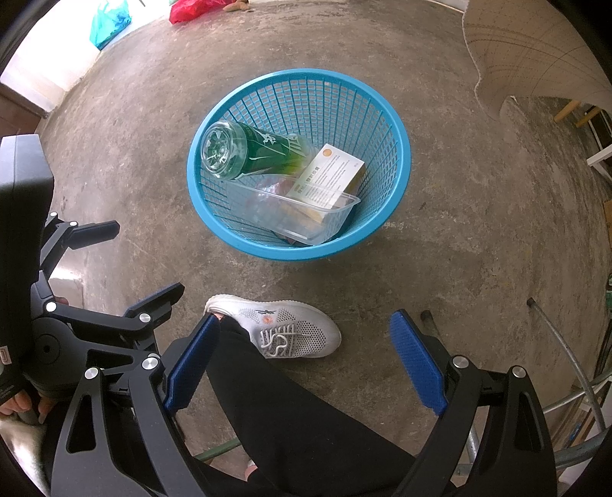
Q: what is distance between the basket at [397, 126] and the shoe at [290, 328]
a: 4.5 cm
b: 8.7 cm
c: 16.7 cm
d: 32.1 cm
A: d
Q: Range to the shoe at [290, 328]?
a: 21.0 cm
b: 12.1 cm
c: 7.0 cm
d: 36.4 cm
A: d
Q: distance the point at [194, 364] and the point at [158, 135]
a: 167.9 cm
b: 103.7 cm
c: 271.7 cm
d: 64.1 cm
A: d
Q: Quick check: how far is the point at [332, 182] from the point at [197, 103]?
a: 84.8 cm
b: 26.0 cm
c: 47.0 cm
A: c
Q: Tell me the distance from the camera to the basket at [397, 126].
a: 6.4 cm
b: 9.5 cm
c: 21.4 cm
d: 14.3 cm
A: c
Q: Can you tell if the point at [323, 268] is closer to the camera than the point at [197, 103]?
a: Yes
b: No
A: a
